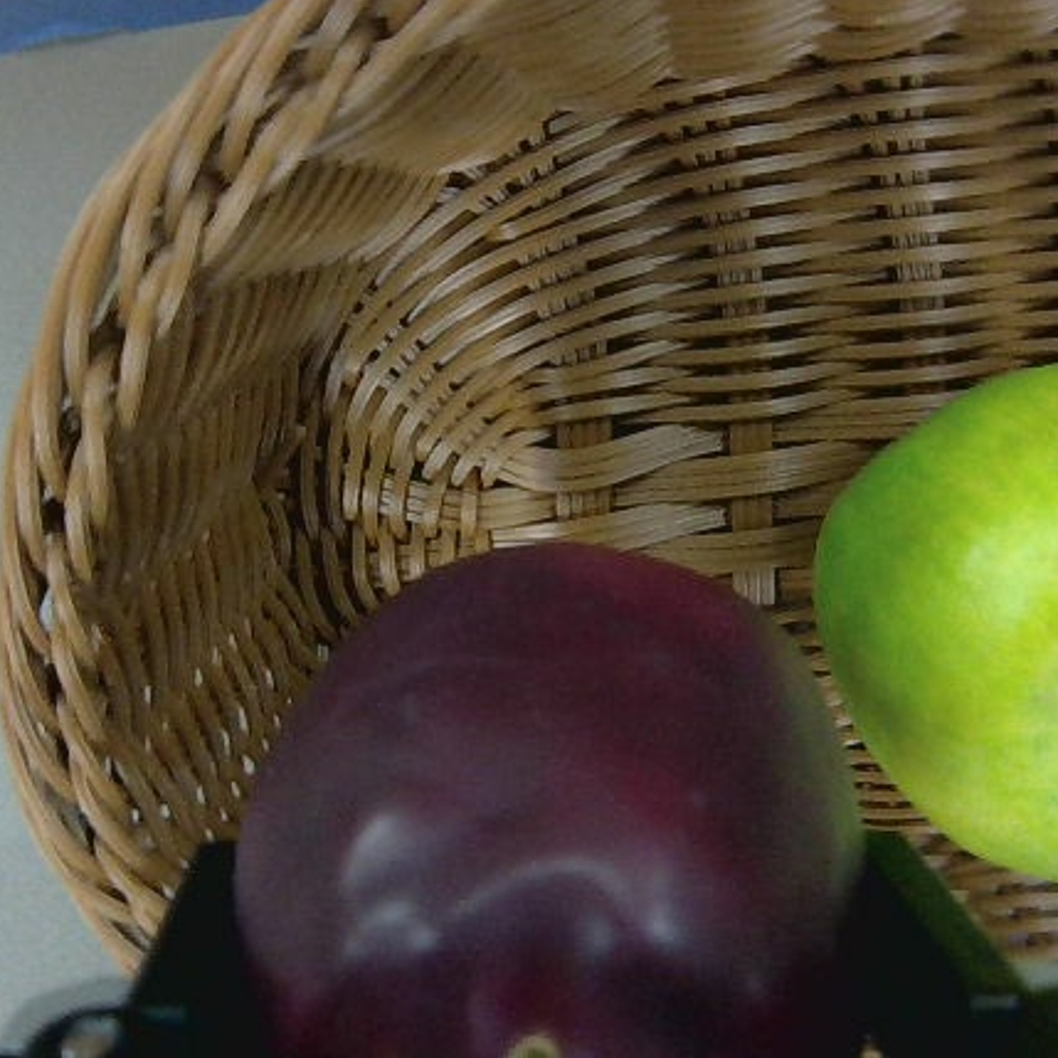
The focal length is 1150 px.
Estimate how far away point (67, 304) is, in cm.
15.2
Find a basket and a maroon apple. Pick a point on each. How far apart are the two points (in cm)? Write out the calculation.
Basket: pixel (607, 200), depth ≈ 21.1 cm
Maroon apple: pixel (551, 817), depth ≈ 11.8 cm
Offset across the image ≈ 8.7 cm
Depth offset = 21.1 - 11.8 = 9.3 cm
Distance = sqrt(offset across the image^2 + depth offset^2) = sqrt(8.7^2 + 9.3^2) = 12.7 cm
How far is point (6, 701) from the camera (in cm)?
17.1
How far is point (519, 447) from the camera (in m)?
0.23
